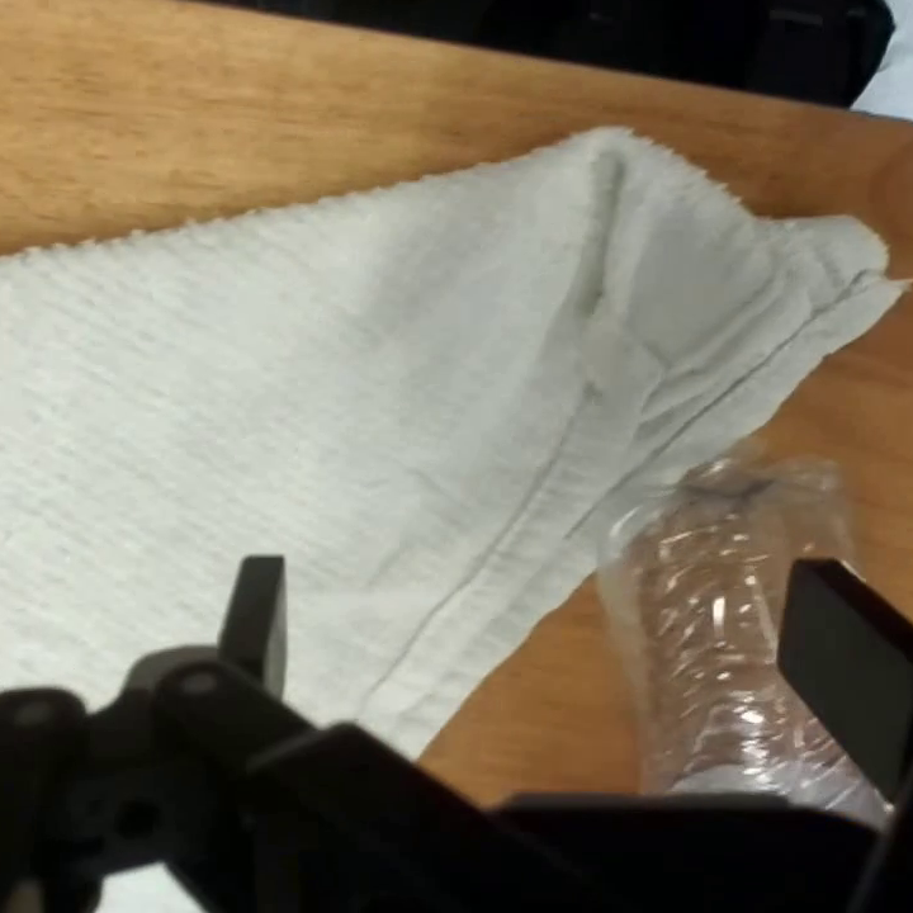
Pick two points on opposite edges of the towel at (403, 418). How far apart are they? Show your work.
Physical span ≈ 14.9 cm
Endpoints: (357, 193), (462, 702)
Apparent span = √((462 - 357)² + (702 - 193)²) = 520 px
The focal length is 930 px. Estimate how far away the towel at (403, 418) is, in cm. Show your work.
Depth = focal length × physical span / apparent span = 930 × 14.9 / 520 = 26.6 cm
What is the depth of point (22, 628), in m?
0.26
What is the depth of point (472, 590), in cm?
26.2
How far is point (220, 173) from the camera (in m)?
0.25
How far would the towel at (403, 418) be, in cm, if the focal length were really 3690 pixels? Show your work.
Depth = focal length × physical span / apparent span = 3690 × 14.9 / 520 = 105.7 cm
